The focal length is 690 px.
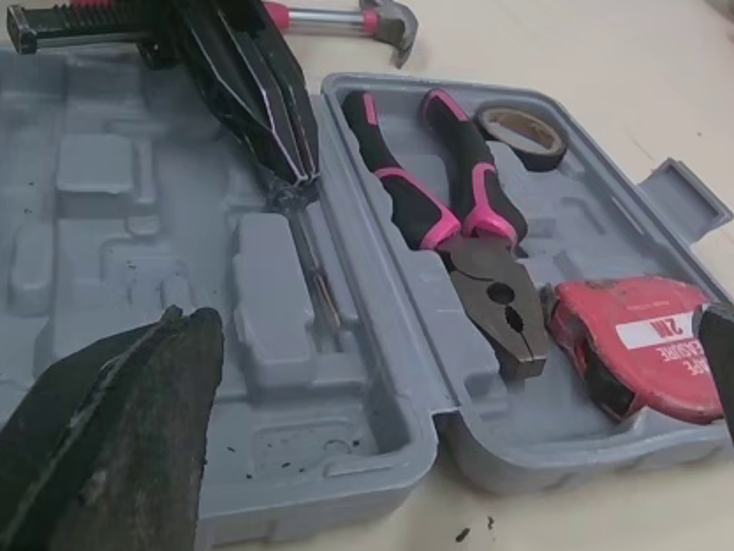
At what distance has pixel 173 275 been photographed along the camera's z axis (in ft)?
0.64

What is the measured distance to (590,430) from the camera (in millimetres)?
194

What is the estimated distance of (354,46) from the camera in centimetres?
37.2

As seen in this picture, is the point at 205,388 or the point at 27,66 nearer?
the point at 205,388

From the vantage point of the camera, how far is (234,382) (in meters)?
0.17

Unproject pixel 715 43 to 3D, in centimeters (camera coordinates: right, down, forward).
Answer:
(29.1, -19.5, 55.1)

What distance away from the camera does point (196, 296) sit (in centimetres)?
19.0

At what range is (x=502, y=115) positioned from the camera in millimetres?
315

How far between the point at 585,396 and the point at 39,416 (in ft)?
0.55

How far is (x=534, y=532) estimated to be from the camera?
0.567 ft

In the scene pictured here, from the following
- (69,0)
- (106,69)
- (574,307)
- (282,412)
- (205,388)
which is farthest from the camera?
(69,0)

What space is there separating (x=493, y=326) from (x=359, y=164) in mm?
80

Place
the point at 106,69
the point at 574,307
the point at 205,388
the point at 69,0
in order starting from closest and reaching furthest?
the point at 205,388 → the point at 574,307 → the point at 106,69 → the point at 69,0

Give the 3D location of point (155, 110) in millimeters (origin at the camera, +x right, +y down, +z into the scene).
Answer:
(-76, -60, 252)

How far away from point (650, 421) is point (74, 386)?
0.537 feet

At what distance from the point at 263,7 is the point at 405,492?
176mm

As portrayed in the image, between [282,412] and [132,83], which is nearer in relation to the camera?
[282,412]

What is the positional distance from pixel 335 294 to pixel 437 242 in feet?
0.14

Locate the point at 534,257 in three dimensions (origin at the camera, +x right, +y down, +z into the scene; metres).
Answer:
(0.058, -0.006, 0.237)

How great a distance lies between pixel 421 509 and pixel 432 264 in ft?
0.25

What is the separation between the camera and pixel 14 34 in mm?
236

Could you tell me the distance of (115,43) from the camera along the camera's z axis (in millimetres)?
250

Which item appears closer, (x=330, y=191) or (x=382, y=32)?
(x=330, y=191)
